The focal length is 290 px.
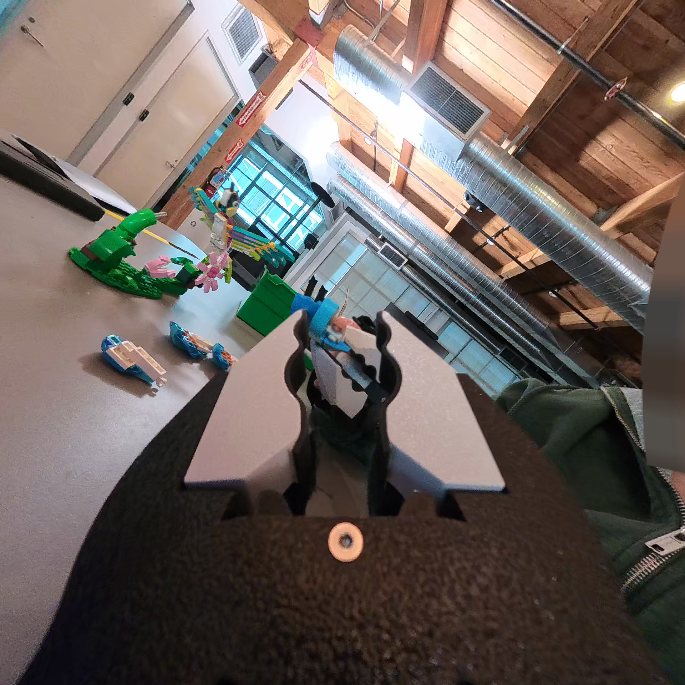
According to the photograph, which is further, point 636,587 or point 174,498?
point 636,587

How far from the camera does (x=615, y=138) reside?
7.888 feet

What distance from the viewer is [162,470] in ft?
0.21

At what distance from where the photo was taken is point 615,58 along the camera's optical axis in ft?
6.60

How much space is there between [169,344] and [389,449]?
0.851ft

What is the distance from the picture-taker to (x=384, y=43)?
3148mm

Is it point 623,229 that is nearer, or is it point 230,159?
point 623,229

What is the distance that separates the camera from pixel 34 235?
24.9 cm

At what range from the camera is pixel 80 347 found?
17.9cm

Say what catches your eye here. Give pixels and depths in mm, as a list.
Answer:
- green sleeve (574, 445): 283 mm
- green bin (267, 304): 537 mm
- colourful bird (228, 207): 363 mm

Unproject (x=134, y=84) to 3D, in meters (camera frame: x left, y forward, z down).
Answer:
(2.386, 3.294, -2.963)

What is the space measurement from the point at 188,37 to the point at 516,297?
18.521 feet

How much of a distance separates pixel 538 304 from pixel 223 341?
230.49 inches

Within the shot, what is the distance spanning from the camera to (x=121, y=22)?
291.8 cm

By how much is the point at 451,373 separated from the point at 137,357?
0.20 m

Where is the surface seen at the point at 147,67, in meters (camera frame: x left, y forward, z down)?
(2.220, 3.279, -3.136)

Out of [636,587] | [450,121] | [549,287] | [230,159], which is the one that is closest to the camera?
[636,587]

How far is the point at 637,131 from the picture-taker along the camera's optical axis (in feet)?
7.42
